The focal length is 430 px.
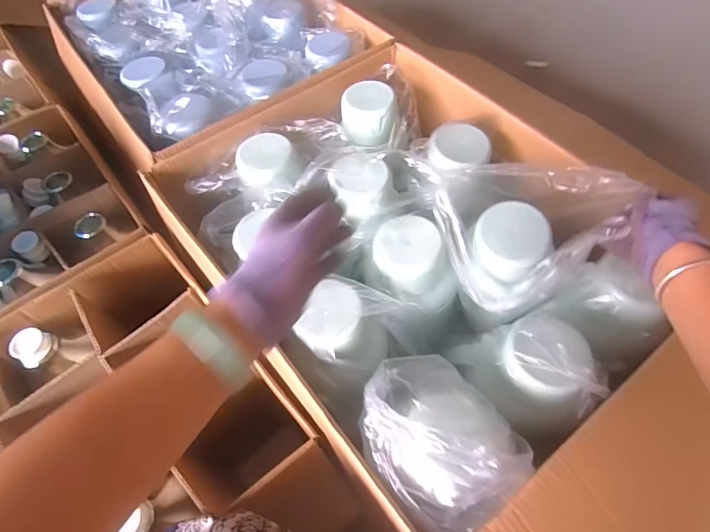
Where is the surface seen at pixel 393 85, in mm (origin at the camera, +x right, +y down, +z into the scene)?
(73, -340, 813)

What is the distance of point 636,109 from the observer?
1.620m

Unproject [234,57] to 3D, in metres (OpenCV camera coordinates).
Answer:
(-0.236, -0.409, 0.849)

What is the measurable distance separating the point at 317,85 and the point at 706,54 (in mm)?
1647

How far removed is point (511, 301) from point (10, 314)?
705 mm

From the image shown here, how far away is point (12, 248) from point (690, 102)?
6.488 ft

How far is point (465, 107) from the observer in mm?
759

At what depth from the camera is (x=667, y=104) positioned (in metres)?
1.560

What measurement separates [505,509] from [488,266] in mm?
294

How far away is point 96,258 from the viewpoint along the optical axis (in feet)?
2.203

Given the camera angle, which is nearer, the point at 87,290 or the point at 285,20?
the point at 87,290

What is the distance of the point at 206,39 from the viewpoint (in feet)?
2.892

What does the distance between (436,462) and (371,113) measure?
55.2 cm

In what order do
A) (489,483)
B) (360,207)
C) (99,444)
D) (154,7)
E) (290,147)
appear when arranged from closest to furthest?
(99,444), (489,483), (360,207), (290,147), (154,7)

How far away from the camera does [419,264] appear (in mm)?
572

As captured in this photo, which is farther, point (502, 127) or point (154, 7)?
point (154, 7)

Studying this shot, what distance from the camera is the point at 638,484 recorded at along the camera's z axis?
0.431m

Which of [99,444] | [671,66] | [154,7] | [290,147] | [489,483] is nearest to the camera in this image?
[99,444]

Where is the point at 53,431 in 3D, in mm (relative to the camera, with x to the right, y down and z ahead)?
(-158, 87, 227)

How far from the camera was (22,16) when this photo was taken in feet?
3.520

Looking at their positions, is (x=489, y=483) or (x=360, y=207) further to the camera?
(x=360, y=207)

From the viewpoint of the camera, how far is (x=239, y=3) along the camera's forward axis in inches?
33.62

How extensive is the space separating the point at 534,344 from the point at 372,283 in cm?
24.2
